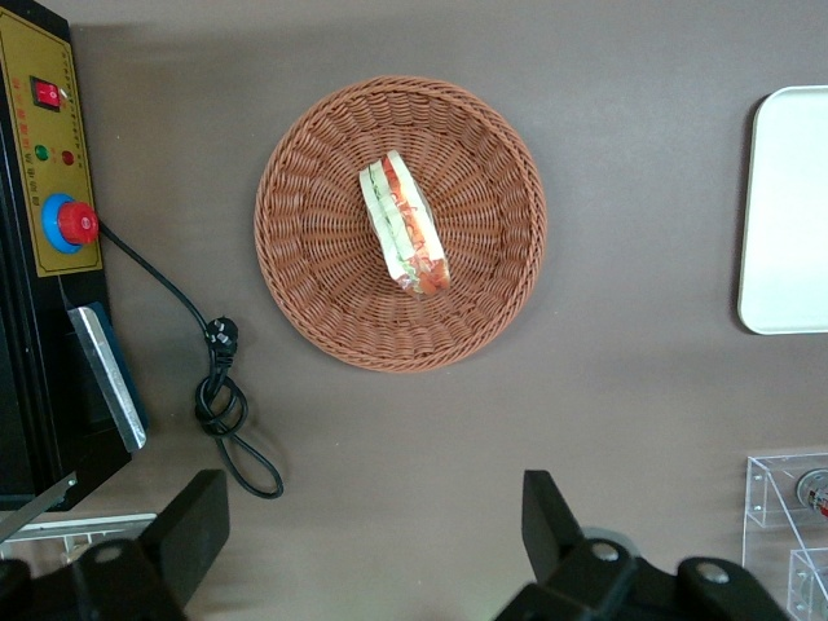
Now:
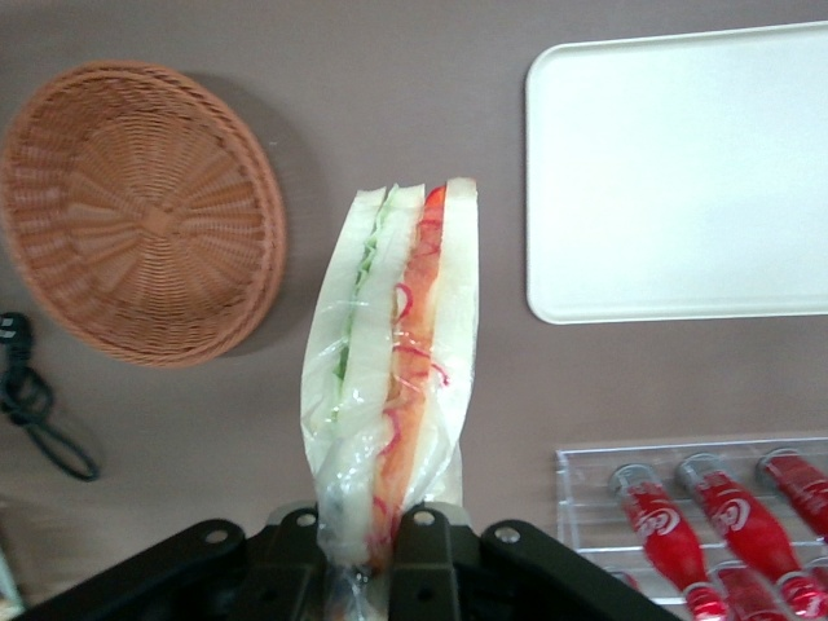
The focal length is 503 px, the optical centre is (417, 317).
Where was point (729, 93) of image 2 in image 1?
out of view
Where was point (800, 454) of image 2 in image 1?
out of view
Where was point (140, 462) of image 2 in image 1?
[327, 477]
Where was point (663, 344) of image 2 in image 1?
out of view
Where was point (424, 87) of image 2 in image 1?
[660, 117]
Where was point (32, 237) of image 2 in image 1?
[278, 239]
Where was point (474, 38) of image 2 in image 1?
[708, 77]
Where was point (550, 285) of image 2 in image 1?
[757, 298]
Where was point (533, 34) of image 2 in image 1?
[760, 76]
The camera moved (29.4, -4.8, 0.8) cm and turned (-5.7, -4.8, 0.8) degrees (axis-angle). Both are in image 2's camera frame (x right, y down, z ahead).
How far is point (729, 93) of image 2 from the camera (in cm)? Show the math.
Same point in image 1: out of view, so can't triangulate
Depth ≈ 46.2 cm
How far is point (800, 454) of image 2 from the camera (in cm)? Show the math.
Same point in image 1: out of view, so can't triangulate
Depth ≈ 54.9 cm
